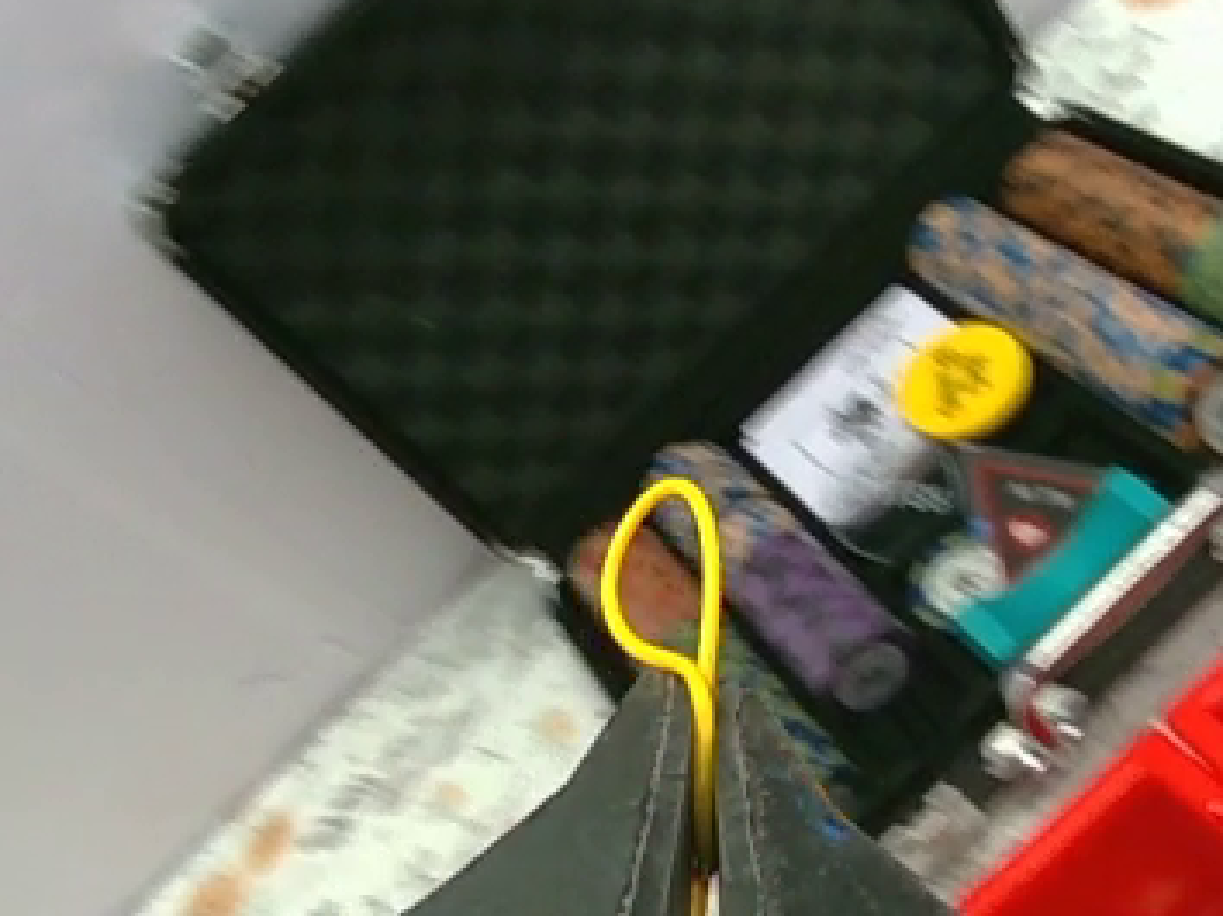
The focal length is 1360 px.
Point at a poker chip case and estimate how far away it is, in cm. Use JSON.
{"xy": [589, 171], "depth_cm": 51.4}
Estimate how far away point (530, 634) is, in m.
0.60
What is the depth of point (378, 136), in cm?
47.3
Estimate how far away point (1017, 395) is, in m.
0.49
